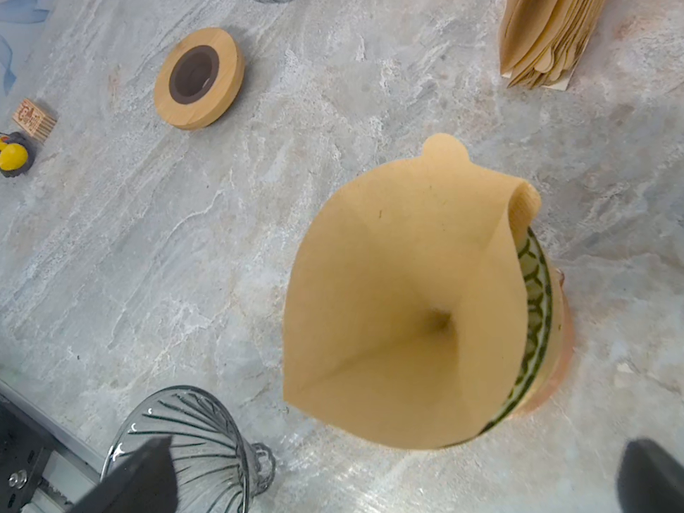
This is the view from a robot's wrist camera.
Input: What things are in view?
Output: Paper filters, a patterned cup, a ribbed glass dripper, a wooden ring, a small wooden block, a yellow duck
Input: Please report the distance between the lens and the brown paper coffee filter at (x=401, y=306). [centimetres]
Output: About 21 centimetres.
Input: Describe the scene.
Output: An open brown paper filter sits in a cup-like holder with a green patterned rim on a grey marbled surface. A ribbed clear glass piece lies near the bottom left, and more folded filters are at the top right. A round wooden piece, a small wooden block and a little yellow duck are toward the upper left.
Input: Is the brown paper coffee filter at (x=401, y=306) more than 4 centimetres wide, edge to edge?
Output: Yep.
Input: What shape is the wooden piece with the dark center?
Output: Round
